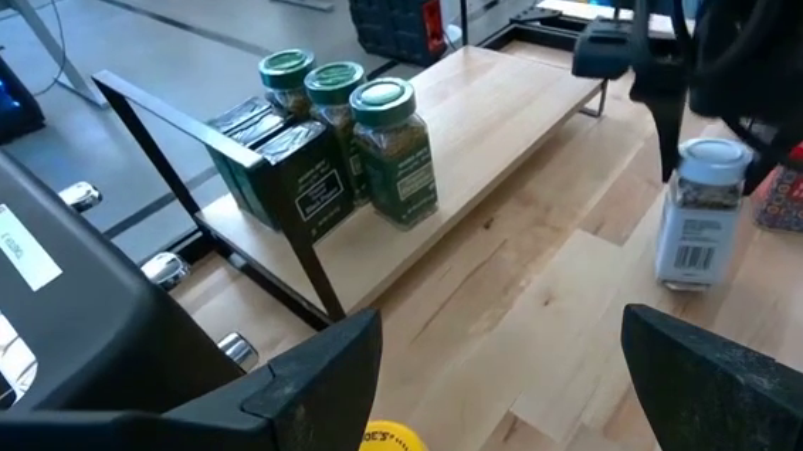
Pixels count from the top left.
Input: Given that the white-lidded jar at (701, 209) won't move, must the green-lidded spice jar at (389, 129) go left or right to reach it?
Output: right
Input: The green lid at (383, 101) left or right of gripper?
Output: left
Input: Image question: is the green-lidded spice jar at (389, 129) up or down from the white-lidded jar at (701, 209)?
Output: up
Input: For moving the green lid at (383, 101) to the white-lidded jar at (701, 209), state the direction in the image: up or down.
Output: down
